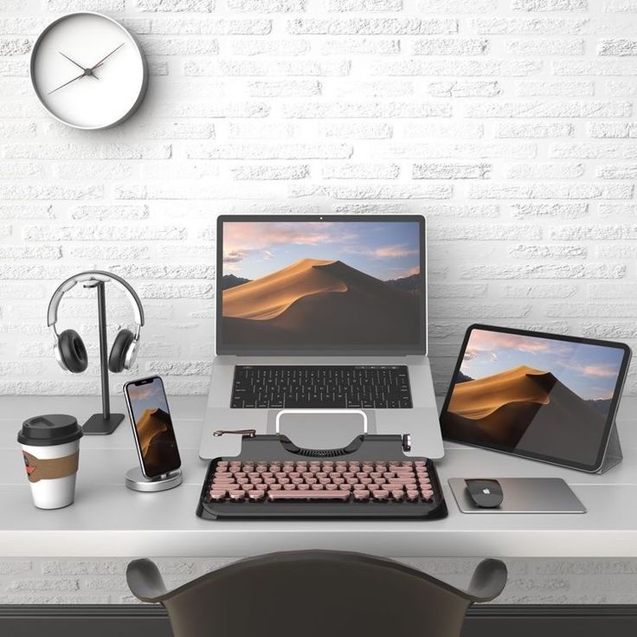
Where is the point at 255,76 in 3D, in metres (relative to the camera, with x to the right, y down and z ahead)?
(-0.14, -0.53, 1.71)

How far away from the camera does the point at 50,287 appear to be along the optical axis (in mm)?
1804

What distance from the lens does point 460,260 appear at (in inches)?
70.2

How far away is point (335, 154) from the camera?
68.6 inches

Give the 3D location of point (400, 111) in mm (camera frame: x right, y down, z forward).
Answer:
(181, -459, 1723)

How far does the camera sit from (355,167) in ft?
5.73

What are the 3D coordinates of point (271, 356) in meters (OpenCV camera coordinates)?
(-0.10, 0.08, 1.65)

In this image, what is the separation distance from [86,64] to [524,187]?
1.01m

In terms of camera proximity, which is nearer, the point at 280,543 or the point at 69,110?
the point at 280,543

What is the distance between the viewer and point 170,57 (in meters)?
1.71

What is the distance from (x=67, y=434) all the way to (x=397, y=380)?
2.17ft

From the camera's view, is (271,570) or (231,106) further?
(231,106)

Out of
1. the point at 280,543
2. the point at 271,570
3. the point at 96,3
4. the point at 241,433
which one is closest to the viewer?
the point at 271,570

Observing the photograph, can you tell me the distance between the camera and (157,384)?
50.9 inches

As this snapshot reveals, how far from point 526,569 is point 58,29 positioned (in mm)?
1693

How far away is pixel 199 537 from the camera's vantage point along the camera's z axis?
111 centimetres

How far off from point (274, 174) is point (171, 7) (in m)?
0.42

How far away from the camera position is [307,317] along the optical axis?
166 cm

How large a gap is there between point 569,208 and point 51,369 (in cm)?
126

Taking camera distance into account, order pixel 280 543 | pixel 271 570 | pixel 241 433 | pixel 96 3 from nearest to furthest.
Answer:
pixel 271 570
pixel 280 543
pixel 241 433
pixel 96 3

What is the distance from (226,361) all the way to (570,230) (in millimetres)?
833

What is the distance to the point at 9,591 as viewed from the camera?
1990 millimetres
